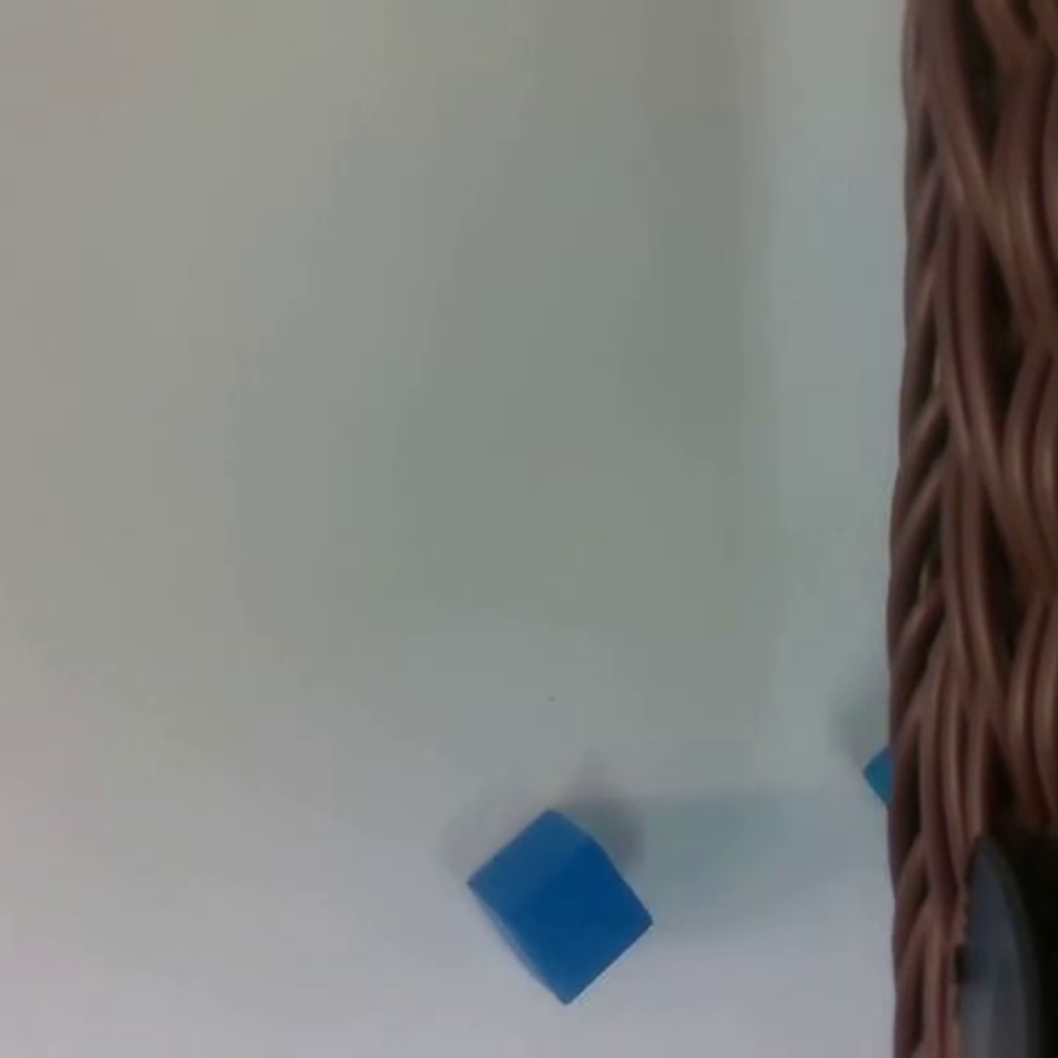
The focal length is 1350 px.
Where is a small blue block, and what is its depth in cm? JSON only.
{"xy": [549, 887], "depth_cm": 32.8}
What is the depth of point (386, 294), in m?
0.327
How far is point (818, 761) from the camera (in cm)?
38.3
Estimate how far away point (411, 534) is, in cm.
33.3
